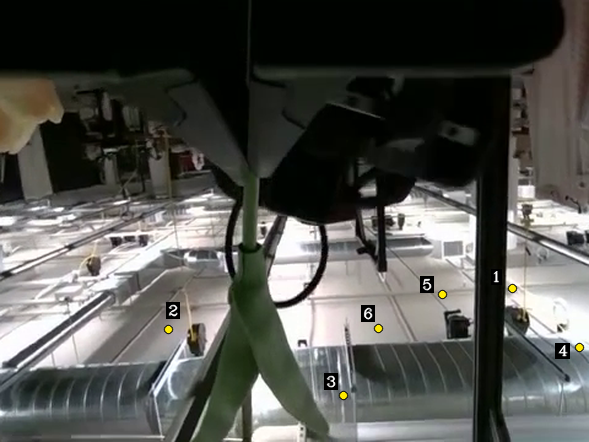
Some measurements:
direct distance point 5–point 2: 2.94 m
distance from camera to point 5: 4.38 m
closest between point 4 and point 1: point 4
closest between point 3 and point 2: point 3
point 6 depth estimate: 3.85 m
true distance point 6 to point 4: 1.63 m
